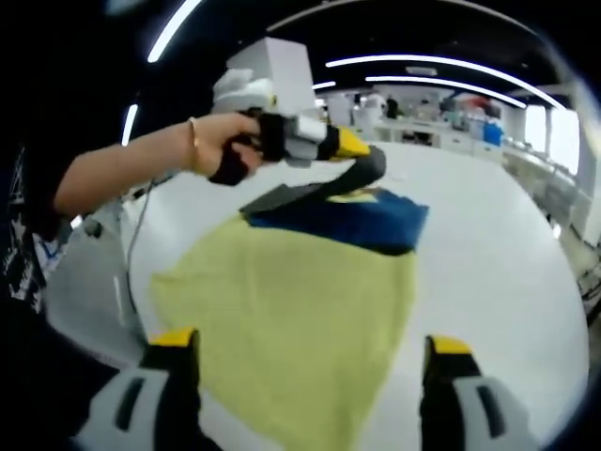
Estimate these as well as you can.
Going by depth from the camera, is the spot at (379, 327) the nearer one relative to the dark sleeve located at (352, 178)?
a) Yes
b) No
a)
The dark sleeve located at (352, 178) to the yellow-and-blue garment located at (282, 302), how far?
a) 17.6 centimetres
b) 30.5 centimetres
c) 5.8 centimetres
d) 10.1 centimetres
a)
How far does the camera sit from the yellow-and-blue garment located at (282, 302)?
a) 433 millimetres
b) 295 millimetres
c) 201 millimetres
c)
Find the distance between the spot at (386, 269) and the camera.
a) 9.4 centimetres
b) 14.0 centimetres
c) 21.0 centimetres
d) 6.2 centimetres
c)
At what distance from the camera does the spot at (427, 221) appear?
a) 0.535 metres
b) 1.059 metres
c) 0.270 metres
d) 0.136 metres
c)
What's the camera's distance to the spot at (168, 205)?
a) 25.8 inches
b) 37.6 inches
a)
